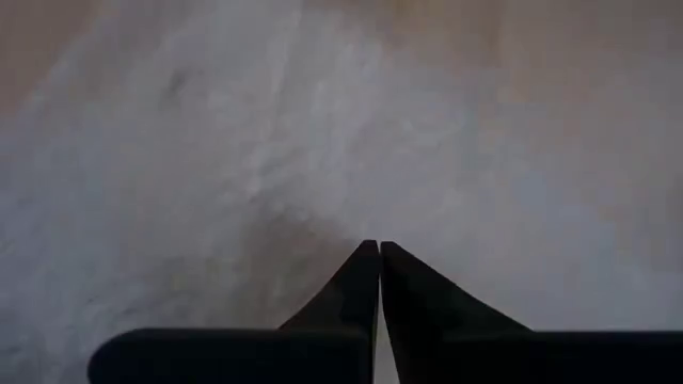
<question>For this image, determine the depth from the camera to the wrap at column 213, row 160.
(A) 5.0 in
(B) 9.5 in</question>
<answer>A</answer>
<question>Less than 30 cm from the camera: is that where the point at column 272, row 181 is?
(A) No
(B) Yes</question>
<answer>B</answer>
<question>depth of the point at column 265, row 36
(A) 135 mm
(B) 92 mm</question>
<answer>A</answer>
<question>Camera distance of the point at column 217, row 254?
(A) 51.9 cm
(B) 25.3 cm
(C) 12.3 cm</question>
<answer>C</answer>
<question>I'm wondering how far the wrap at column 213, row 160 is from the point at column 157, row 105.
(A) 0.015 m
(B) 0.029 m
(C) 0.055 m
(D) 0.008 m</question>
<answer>B</answer>
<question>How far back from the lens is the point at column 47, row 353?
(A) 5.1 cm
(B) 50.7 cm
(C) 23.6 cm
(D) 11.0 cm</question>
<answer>D</answer>
